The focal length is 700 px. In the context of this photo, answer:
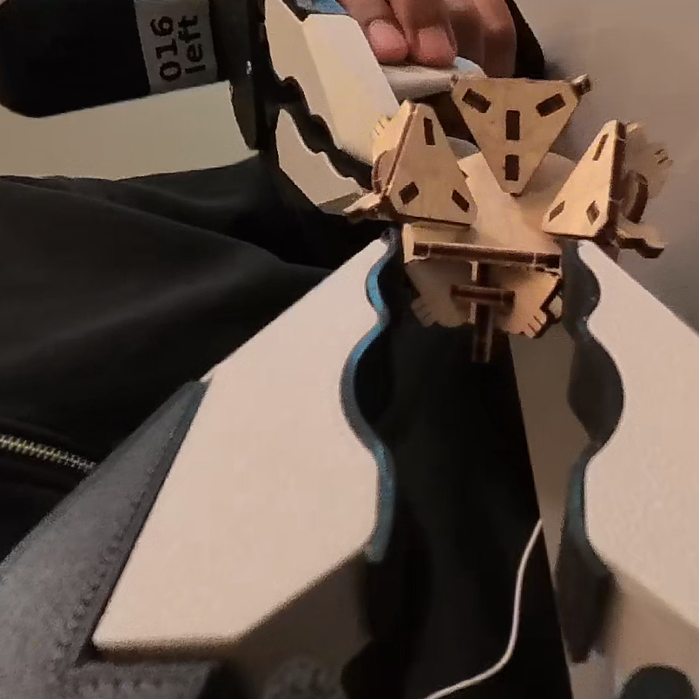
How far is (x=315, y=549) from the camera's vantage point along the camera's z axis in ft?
0.245

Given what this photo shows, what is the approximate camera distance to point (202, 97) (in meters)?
3.909

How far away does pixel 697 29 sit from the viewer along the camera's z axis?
19.5 cm

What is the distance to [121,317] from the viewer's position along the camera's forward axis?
33.6 centimetres

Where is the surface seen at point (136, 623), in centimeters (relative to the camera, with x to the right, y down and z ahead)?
(-1.8, 2.5, 7.1)

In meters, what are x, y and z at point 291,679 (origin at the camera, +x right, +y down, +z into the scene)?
(-0.004, 0.028, 0.064)

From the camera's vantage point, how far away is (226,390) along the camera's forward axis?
9.8 centimetres

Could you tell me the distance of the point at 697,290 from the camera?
17.4 cm

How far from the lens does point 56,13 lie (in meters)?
0.251

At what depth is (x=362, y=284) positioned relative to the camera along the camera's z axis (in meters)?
0.115

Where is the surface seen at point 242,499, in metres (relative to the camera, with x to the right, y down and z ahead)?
(-0.010, 0.016, 0.082)

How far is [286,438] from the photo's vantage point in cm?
8.8
